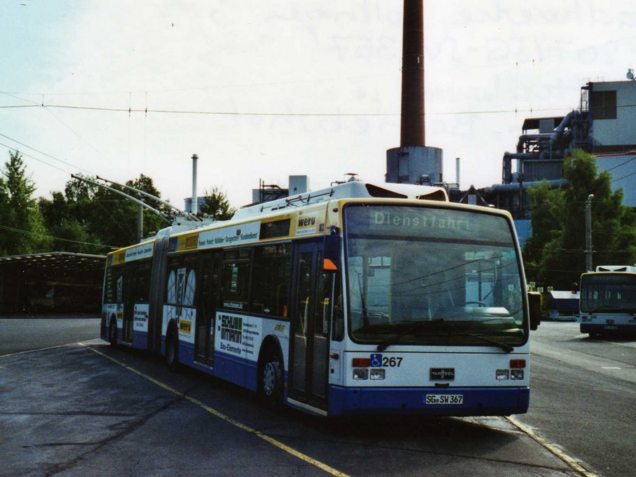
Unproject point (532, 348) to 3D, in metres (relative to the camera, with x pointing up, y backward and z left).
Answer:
(-3.52, -26.23, -6.90)

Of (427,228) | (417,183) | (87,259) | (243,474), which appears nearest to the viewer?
(243,474)

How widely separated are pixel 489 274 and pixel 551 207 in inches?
2765

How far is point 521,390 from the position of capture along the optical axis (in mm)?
9289

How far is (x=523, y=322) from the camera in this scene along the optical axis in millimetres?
9320

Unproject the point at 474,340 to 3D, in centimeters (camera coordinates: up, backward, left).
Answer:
(-113, -904, -173)

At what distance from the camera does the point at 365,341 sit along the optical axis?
28.5 feet

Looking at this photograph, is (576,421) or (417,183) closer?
(576,421)

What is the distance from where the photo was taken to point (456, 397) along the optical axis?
29.5 feet

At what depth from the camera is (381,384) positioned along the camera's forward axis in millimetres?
8738

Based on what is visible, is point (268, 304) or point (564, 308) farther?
point (564, 308)

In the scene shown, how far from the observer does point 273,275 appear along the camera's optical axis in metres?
11.2

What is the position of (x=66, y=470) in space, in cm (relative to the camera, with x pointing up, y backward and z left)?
(-203, -717, 220)

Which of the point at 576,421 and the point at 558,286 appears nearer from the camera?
the point at 576,421

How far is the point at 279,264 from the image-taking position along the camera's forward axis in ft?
36.2

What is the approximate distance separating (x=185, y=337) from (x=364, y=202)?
7.32m

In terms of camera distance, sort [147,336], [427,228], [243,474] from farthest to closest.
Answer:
[147,336] → [427,228] → [243,474]

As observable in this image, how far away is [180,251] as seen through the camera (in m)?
16.6

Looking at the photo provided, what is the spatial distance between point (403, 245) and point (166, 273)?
9.43 metres

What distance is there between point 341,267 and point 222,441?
87.9 inches

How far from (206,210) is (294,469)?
53.1m

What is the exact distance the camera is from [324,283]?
369 inches

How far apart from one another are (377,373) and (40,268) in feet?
172
